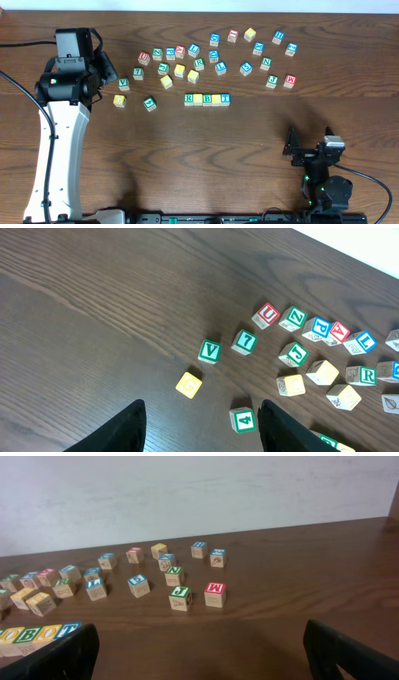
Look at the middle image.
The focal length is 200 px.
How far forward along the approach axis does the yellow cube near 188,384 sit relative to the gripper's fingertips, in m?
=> Around 0.173m forward.
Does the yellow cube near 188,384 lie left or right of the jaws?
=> My answer: left.
